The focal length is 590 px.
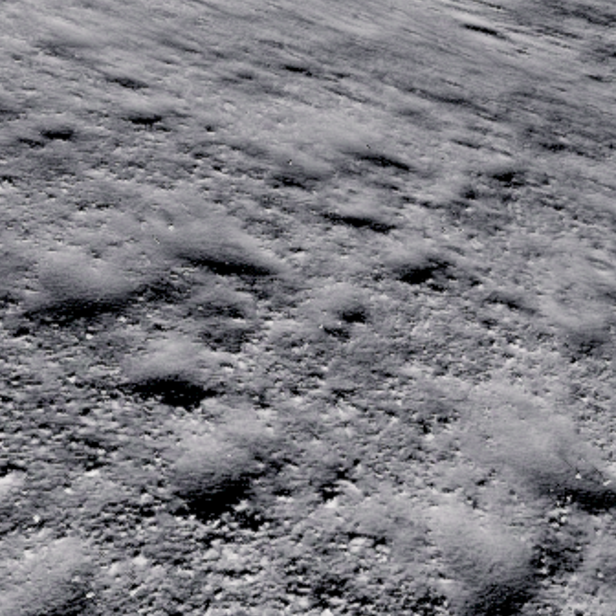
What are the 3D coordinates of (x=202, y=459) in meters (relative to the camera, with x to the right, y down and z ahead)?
(-0.80, 1.14, 4.22)

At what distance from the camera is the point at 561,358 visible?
6.91 metres

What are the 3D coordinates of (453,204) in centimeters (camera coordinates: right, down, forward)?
(205, -139, 910)

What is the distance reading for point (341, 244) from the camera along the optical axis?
7.27m

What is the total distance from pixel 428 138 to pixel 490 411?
20.5 ft

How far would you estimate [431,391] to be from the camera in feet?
18.7

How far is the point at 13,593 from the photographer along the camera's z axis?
304 cm

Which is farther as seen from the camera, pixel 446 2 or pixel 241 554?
pixel 446 2

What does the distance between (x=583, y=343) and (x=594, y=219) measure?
3.71m

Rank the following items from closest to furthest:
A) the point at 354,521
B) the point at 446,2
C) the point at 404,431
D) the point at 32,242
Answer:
1. the point at 354,521
2. the point at 404,431
3. the point at 32,242
4. the point at 446,2

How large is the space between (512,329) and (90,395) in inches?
190

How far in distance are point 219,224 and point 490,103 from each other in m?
8.59

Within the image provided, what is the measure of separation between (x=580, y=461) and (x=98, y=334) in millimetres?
4601

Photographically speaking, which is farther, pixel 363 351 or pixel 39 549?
pixel 363 351

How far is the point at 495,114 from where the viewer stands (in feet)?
42.1

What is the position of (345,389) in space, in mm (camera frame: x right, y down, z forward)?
(326, 774, 5341)

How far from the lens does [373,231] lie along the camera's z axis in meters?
7.74

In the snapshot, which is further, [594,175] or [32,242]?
[594,175]

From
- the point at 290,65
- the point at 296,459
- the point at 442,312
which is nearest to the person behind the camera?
the point at 296,459

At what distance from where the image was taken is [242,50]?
11255mm

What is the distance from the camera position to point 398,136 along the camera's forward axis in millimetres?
10404

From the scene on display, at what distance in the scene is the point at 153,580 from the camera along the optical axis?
3376mm

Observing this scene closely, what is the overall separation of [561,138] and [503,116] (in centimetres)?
124
